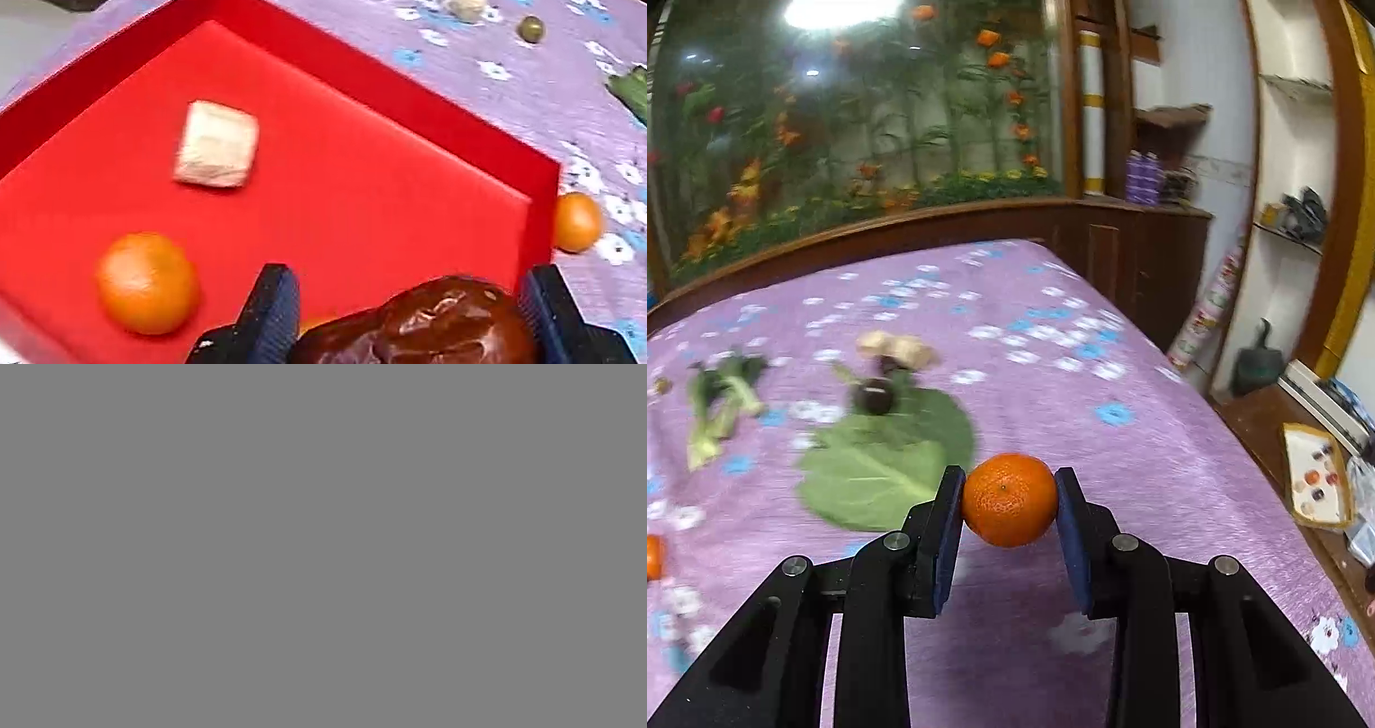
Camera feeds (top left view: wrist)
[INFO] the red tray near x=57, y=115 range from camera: 22.3cm
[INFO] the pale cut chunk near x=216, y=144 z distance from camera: 23.4cm
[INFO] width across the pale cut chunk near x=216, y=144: 3.3cm
